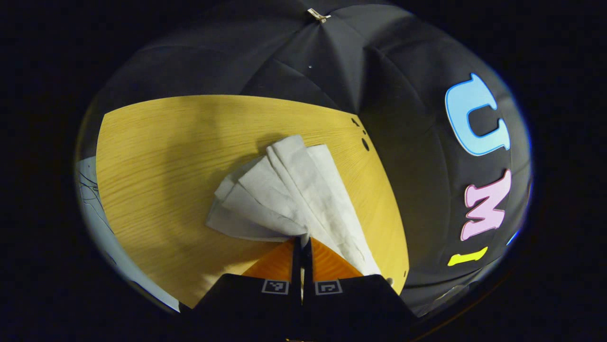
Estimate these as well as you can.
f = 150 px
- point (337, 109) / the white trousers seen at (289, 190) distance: 0.605 m
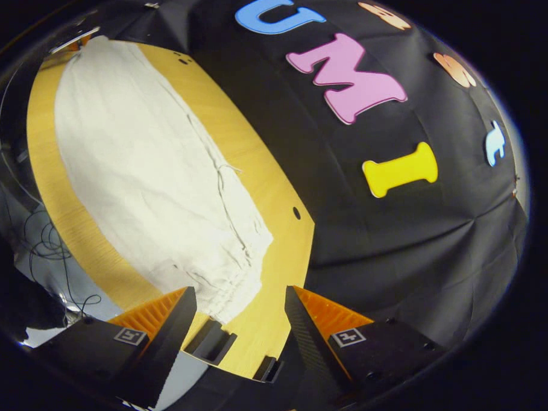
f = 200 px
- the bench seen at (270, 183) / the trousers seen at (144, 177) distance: 0.463 m
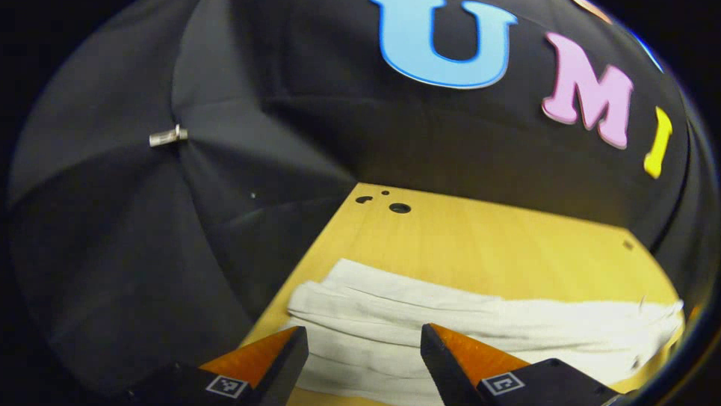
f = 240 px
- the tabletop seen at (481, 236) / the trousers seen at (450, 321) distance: 0.292 m
